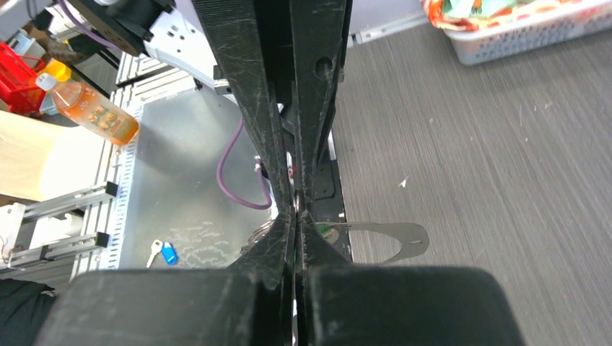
Is the claim 'the blue key located at [169, 252] is not on the left side of the photo' correct?
No
In photo terms, if a rope tied to the blue key located at [169, 252] is pulled leftwards, does the blue key located at [169, 252] move toward the centre or away from the centre?
Away from the centre
With y measured upward from the image's bottom edge, is the y of the orange bottle located at [84, 106] less than the y of the blue key located at [169, 252]?
No
